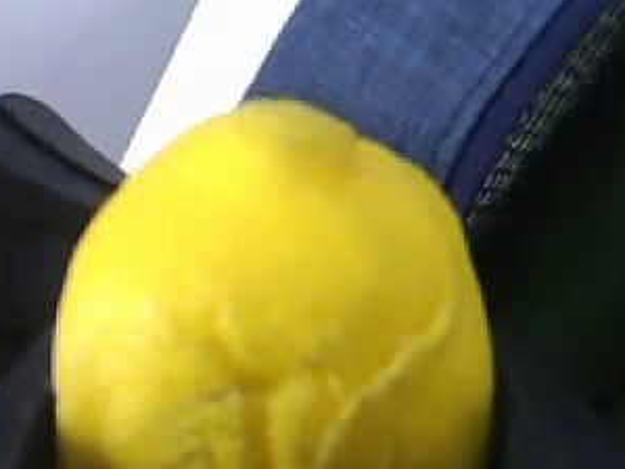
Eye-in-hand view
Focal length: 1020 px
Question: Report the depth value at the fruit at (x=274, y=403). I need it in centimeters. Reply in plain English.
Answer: 9.0 cm.

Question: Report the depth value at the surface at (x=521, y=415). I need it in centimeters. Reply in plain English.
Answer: 9.8 cm.

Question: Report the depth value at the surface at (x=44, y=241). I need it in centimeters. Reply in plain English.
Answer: 21.4 cm.

